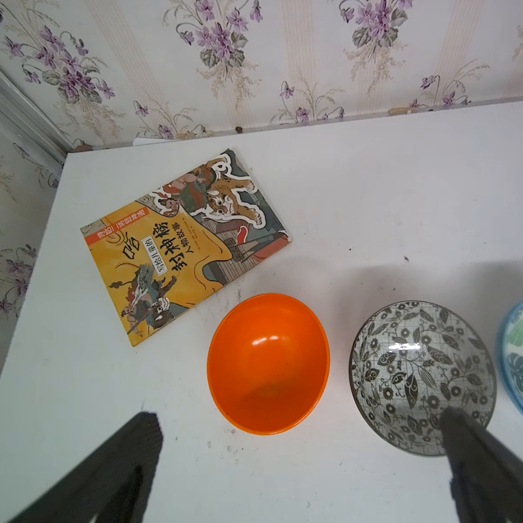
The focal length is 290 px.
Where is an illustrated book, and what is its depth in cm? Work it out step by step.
Location: (185, 244)
Edge pixels: (106, 287), (266, 201)
Size in the image = sqrt((266 - 106)^2 + (287 - 201)^2) = 182 px
True size: about 23.0 cm
Distance from the camera = focal length * true size / size in the image = 290 * 23.0 / 182 = 36.6 cm
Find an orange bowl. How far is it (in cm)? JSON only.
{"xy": [268, 362], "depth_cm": 30.7}
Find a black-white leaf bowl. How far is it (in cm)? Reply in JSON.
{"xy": [422, 371], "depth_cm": 29.2}
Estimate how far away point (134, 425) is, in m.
0.09
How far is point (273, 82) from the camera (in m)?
0.44
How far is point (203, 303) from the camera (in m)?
0.37
